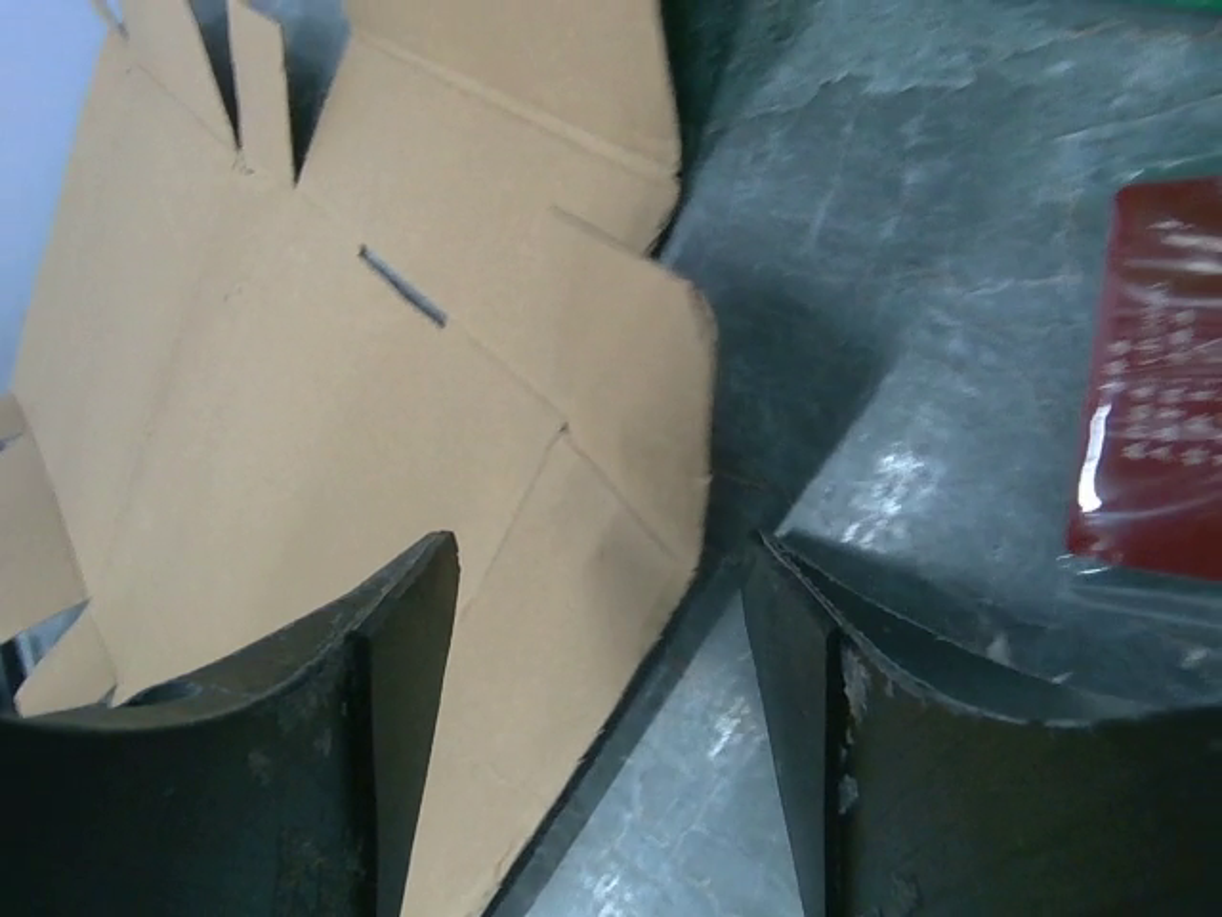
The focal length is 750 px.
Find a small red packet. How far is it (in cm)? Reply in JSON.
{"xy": [1148, 507], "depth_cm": 11.0}
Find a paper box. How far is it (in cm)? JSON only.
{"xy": [287, 371], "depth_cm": 28.0}
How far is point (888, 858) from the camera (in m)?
0.076
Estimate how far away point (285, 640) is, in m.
0.093
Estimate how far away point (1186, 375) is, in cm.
10.7
